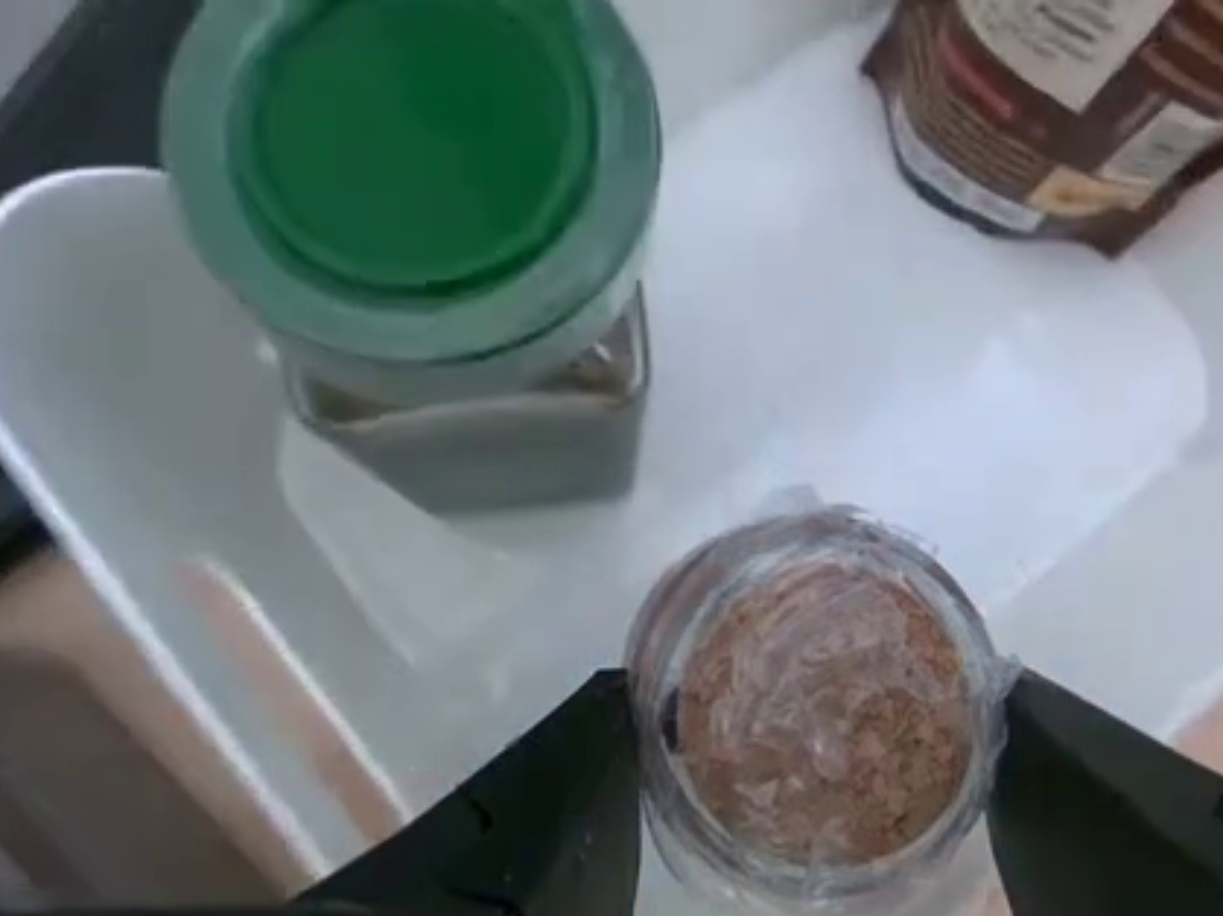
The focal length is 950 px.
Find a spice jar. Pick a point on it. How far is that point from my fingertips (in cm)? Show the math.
Where the fingertips would meet: pixel (801, 700), depth ≈ 11.0 cm
Spice jar: pixel (818, 675), depth ≈ 9.0 cm
Ahead = object depth − fingertip depth = 9.0 − 11.0 = -2.0 cm
Right of the fingertips ≈ 0.0 cm
Down from the fingertips ≈ -0.6 cm
Distance = √(ahead² + right² + down²) = √((-2.0)² + 0.0² + (-0.6)²) = 2.1 cm
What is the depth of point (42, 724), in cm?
15.6
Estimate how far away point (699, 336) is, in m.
0.198
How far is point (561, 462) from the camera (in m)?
0.143
